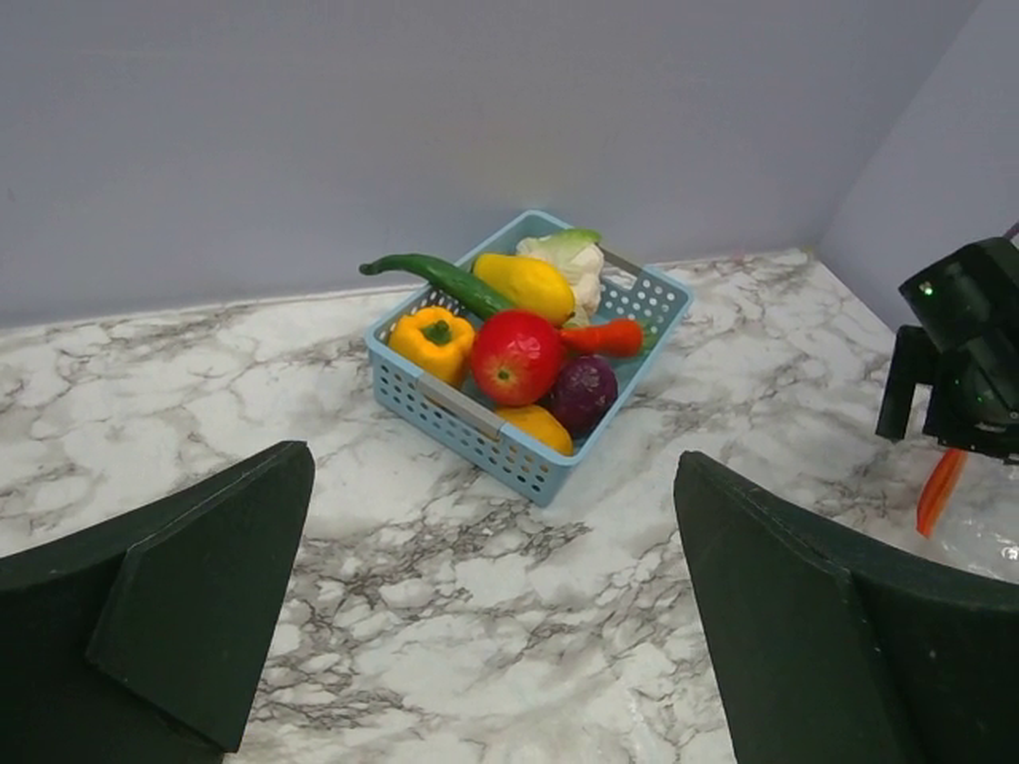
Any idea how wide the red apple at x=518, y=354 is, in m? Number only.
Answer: 0.072
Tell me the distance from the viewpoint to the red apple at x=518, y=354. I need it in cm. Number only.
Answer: 49.6
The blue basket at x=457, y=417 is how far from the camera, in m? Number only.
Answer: 0.522
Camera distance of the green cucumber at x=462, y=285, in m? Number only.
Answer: 0.565
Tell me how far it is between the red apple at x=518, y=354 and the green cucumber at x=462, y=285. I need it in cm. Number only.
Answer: 10.8
